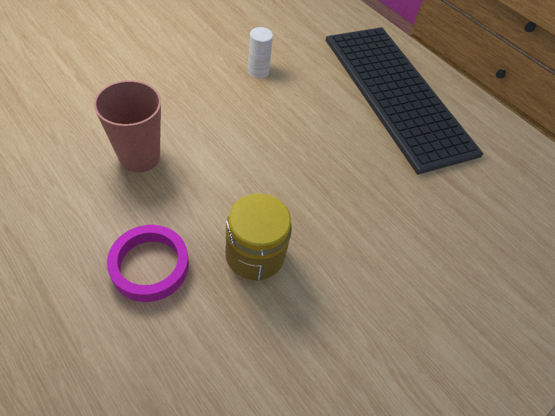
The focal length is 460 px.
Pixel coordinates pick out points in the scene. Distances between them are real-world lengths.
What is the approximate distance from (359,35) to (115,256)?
0.643 meters

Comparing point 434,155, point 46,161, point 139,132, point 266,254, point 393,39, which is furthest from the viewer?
point 393,39

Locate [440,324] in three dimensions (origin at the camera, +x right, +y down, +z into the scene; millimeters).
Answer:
(216, 155, 608)

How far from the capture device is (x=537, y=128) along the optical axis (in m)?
1.427

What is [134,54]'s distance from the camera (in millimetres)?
845

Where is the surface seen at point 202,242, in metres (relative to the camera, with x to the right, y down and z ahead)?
(-0.104, 0.048, 0.640)

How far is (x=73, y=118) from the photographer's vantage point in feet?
2.434

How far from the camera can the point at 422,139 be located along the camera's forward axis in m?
0.775

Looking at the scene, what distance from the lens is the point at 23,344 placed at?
539 millimetres

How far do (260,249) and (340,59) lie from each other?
49.8 centimetres

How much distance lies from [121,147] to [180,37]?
34.9cm

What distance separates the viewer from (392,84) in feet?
2.780

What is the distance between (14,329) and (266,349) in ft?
0.991

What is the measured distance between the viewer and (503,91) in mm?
1454

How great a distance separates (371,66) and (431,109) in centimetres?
14.2

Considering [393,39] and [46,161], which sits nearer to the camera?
[46,161]

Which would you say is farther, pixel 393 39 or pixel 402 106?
pixel 393 39

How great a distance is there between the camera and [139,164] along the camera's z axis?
678mm

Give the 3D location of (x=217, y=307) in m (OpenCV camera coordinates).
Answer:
(-0.077, 0.128, 0.589)

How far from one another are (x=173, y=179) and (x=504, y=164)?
0.553 meters

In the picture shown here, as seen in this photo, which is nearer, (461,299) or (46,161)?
(461,299)

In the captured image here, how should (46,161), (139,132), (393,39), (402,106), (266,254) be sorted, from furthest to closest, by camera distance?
(393,39), (402,106), (46,161), (139,132), (266,254)

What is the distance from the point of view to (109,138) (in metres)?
0.636
